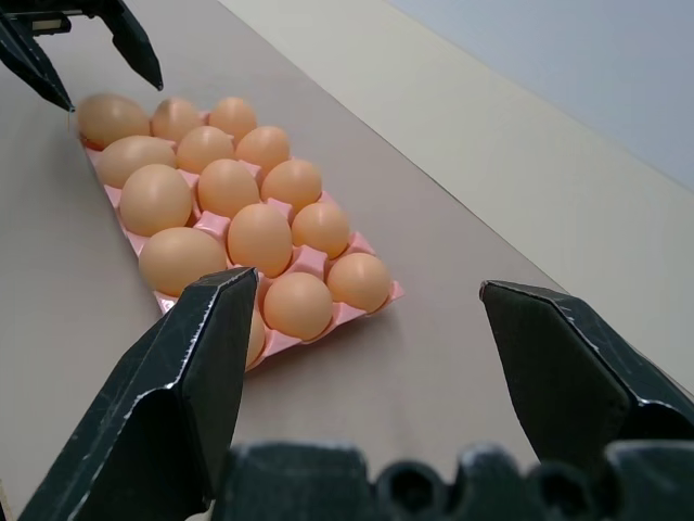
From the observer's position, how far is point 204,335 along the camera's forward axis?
0.066m

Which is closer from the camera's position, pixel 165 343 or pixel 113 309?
pixel 165 343

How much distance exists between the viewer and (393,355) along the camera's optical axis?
27.0cm

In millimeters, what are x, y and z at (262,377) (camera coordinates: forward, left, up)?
(242, 44, -66)

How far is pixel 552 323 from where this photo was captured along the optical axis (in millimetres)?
73

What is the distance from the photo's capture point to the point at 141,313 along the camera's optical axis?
0.255 m

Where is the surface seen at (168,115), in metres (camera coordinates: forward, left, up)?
(0.335, 0.136, 0.113)

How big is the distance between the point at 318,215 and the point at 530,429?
0.739 ft

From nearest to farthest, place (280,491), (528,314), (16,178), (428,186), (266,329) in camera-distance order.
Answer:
(280,491) < (528,314) < (266,329) < (16,178) < (428,186)

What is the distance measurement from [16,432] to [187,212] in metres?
0.141

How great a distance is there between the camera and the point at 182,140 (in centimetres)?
31.7

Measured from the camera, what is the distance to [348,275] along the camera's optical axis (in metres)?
0.265

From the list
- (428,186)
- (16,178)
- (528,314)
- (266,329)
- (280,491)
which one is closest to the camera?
(280,491)

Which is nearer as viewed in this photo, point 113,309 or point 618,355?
point 618,355

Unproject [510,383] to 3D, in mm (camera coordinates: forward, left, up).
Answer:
(90, -36, -26)

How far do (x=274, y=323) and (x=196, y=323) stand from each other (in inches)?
6.71

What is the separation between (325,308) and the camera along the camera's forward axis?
0.242 metres

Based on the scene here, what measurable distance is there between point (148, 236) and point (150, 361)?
0.698ft

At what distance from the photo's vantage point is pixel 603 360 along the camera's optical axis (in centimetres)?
6.3

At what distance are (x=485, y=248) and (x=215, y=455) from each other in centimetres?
34.3

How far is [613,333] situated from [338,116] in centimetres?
45.5

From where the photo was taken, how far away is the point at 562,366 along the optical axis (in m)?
0.070

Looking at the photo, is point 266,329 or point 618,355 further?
point 266,329
